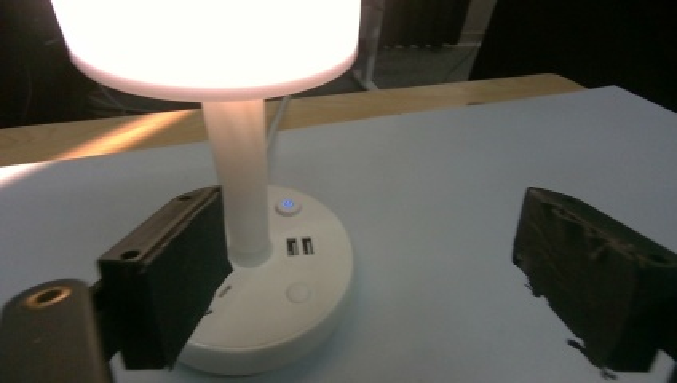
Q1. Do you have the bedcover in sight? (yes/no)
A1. no

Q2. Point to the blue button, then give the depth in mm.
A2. [289, 206], 218 mm

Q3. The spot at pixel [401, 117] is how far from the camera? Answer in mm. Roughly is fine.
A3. 377 mm

